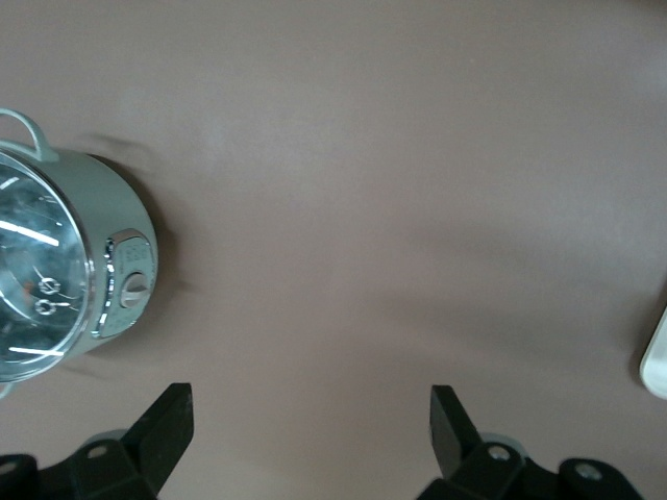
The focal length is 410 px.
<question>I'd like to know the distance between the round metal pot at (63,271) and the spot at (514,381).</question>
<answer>approx. 558 millimetres</answer>
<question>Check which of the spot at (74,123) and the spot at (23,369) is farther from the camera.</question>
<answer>the spot at (74,123)</answer>
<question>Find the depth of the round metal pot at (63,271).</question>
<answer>approx. 467 millimetres</answer>
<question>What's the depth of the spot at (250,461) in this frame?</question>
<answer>approx. 551 millimetres</answer>
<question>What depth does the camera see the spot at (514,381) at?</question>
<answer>approx. 498 millimetres</answer>
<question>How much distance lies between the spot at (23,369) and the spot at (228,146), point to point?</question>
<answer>approx. 326 millimetres</answer>
